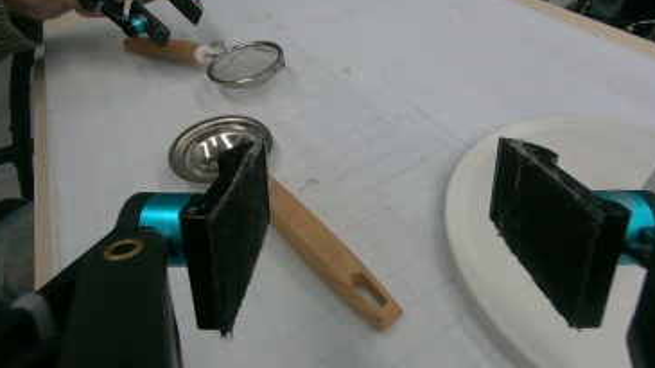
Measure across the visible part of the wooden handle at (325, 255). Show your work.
Actual size ~ 2.1 cm
Edges: (312, 269), (340, 241)
Size in pixels = sqrt((340 - 312)**2 + (269 - 241)**2) = 40 px
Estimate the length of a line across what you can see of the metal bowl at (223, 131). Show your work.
Actual size ~ 7.1 cm
Edges: (172, 168), (260, 124)
Size in pixels = sqrt((260 - 172)**2 + (168 - 124)**2) = 98 px
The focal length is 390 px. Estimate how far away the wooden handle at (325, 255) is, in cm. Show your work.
Depth = focal length * actual size / size in pixels = 390 * 2.1 / 40 = 20.5 cm
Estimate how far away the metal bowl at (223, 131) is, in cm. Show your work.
Depth = focal length * actual size / size in pixels = 390 * 7.1 / 98 = 28.3 cm
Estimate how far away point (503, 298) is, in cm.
19.1
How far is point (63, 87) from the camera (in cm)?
38.1
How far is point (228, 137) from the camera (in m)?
0.29
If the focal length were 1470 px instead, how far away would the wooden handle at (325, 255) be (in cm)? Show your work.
Depth = focal length * actual size / size in pixels = 1470 * 2.1 / 40 = 77.2 cm
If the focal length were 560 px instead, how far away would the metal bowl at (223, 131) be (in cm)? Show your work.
Depth = focal length * actual size / size in pixels = 560 * 7.1 / 98 = 40.6 cm
